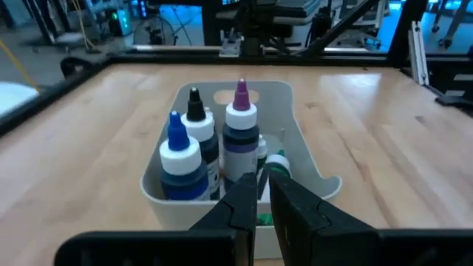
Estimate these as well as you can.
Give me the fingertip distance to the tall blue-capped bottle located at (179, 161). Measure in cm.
~6.6 cm
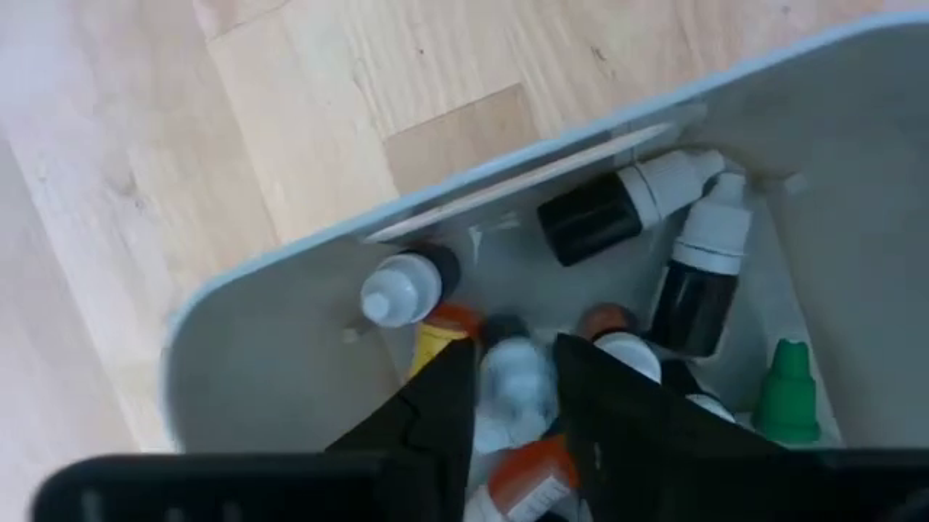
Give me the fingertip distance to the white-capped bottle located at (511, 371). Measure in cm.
~1.1 cm
